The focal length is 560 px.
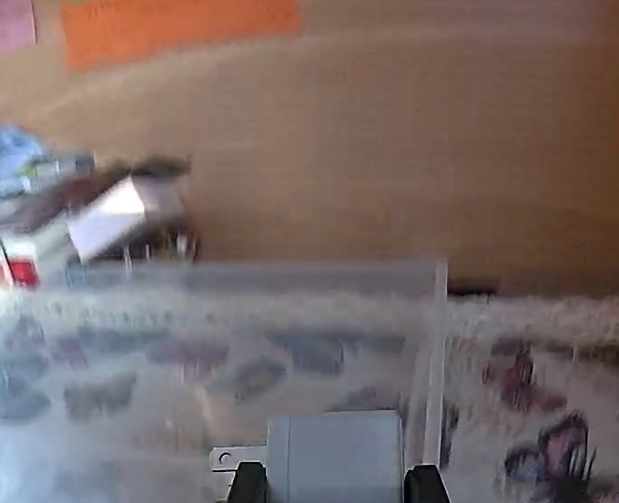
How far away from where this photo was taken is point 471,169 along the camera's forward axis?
40.7 centimetres

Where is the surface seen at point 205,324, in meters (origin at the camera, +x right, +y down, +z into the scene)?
(-0.078, 0.053, 0.411)

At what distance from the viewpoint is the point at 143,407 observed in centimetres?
32.8

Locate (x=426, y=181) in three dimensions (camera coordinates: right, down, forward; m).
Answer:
(0.088, -0.054, 0.421)

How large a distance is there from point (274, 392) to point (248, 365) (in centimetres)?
3.5

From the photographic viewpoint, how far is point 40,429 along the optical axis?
31.5 centimetres

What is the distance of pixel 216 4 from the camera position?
40.0 cm

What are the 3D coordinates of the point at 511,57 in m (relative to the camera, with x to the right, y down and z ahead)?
(0.139, -0.142, 0.367)

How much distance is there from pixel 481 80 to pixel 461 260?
143 mm

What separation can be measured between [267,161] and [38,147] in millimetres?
218

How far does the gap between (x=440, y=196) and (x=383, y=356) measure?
0.142 m

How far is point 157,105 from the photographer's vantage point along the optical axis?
446 millimetres

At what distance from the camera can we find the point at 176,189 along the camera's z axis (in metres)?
0.471

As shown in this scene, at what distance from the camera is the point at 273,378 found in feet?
1.123

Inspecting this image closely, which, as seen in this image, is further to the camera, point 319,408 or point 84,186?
point 84,186

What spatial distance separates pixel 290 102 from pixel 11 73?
0.898ft

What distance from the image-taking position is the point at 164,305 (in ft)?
1.335

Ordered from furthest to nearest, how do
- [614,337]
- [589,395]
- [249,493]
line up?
[614,337] → [589,395] → [249,493]

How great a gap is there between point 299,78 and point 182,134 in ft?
0.359

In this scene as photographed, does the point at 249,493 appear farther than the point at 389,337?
No

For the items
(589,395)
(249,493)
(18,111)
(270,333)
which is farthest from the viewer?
(18,111)

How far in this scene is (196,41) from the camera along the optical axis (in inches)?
16.40

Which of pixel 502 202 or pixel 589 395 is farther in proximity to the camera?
pixel 502 202
